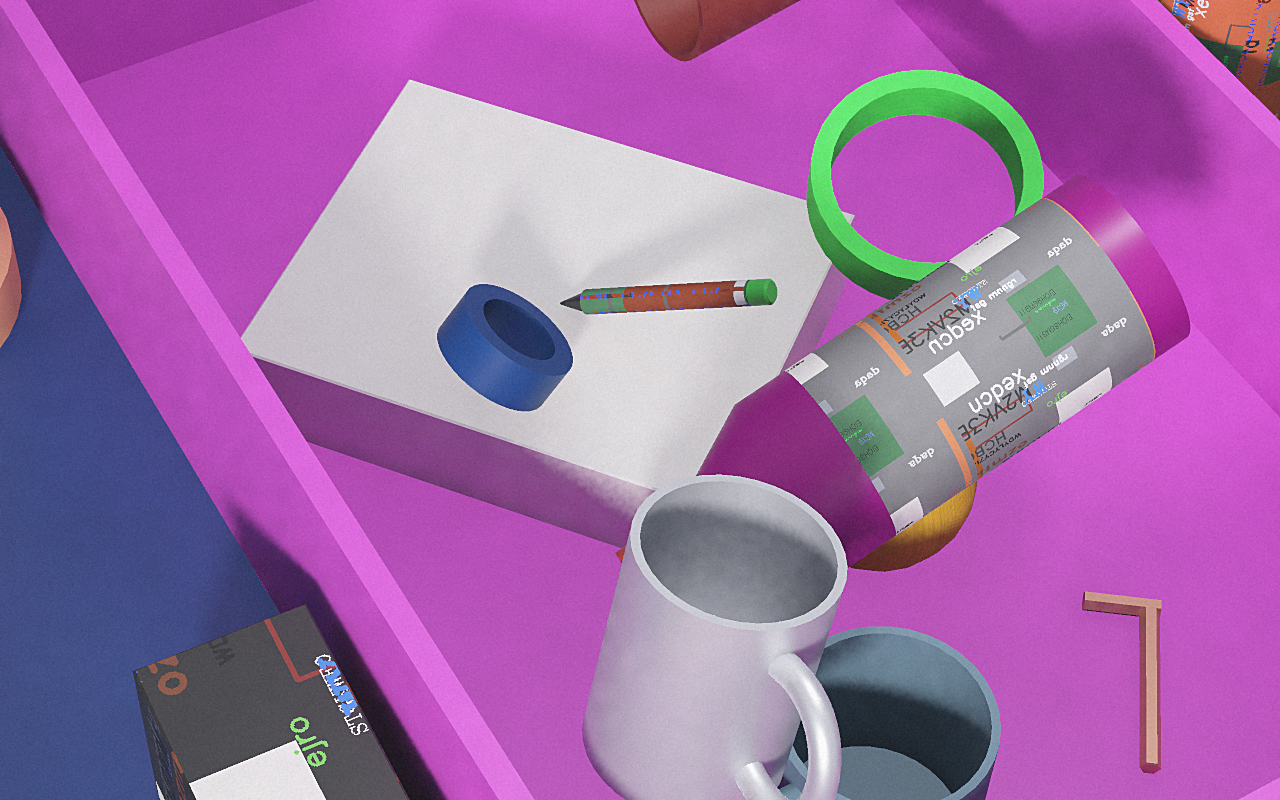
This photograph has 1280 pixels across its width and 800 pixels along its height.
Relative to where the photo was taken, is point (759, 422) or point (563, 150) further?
point (563, 150)

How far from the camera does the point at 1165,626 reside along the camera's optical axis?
101.1cm

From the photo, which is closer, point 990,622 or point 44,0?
point 990,622

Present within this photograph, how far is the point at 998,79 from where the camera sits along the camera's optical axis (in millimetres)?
1171

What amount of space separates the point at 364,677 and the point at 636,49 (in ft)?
1.28

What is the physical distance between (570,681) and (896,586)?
131 mm

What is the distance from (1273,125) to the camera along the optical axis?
1016mm

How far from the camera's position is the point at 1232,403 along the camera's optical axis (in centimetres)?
108.1

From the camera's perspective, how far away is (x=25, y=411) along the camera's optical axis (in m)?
1.06

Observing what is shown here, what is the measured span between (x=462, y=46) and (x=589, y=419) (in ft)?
0.85

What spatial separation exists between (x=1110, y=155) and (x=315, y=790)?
452mm

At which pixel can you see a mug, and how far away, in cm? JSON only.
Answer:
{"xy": [709, 673], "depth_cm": 80.5}

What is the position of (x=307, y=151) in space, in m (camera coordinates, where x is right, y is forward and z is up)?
(-0.143, 1.154, 0.107)

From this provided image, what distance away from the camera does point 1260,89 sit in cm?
107.9

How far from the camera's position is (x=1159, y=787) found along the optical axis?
3.168 feet

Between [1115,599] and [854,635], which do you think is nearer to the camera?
[854,635]

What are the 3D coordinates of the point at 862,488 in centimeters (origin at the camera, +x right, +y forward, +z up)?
(7.5, 90.1, -3.0)

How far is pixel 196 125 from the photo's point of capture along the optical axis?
1162 millimetres
